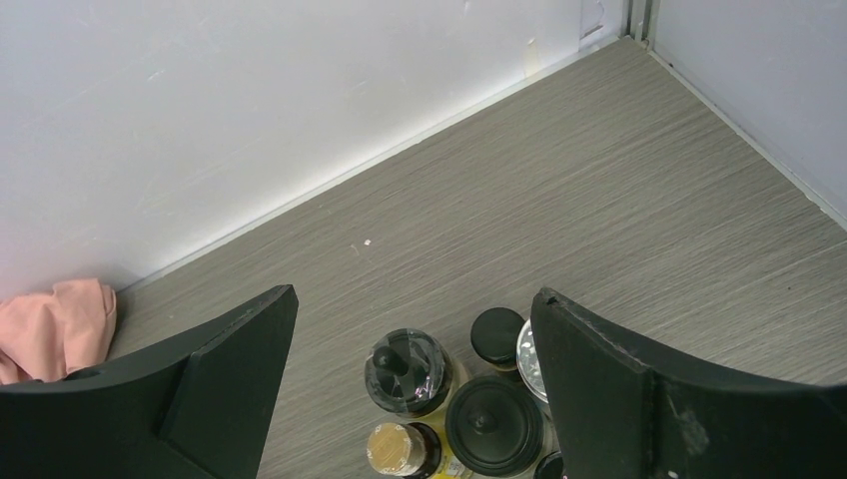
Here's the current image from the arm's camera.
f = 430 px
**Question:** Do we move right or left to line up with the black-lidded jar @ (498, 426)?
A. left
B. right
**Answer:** B

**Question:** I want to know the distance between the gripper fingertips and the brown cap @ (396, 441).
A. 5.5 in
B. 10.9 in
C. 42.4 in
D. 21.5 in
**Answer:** A

